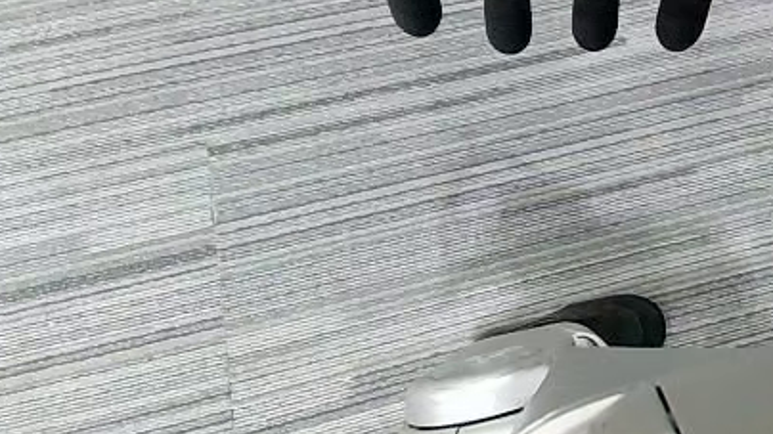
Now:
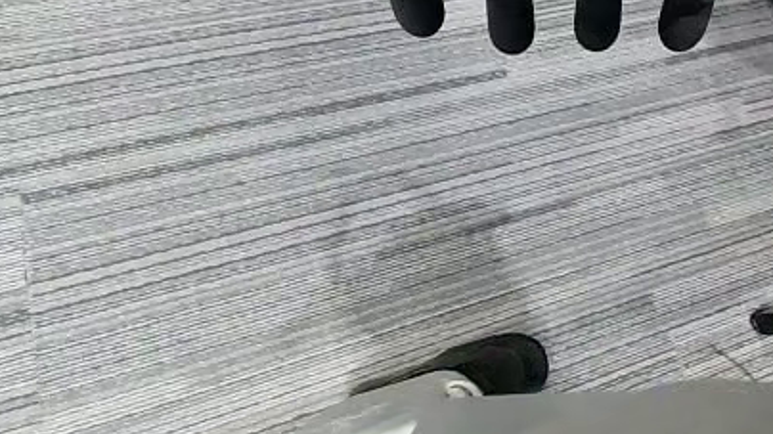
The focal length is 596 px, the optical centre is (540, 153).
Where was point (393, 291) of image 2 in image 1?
[517, 247]
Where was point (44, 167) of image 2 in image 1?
[226, 124]
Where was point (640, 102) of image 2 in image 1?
[765, 69]
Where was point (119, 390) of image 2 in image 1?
[288, 319]
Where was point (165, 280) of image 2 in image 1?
[324, 225]
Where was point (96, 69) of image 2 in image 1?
[265, 39]
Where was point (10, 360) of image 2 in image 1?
[200, 288]
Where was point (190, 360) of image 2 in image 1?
[345, 297]
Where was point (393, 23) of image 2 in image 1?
out of view
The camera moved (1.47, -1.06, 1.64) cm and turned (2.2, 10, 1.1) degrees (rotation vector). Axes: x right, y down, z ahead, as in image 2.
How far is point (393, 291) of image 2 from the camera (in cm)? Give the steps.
In image 1: (517, 247)
Lens distortion: small
With the camera's turn undone = (517, 247) rotated by (-2.2, -10, -1.1) degrees = (413, 274)
Parallax in x = 413 - 393 = 20 px
Pixels from centre = 413 - 540 = -127 px
Depth = (focal length * move right - pixels from centre * move ahead) / parallax = (596 * 1.47 - (-127) * 1.64) / 20 = (876.12 - (-208.28)) / 20 = 1084.4 / 20 = 54.2 cm
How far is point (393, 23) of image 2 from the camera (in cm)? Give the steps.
In image 1: out of view, so can't triangulate
Estimated depth ~ 62.0 cm
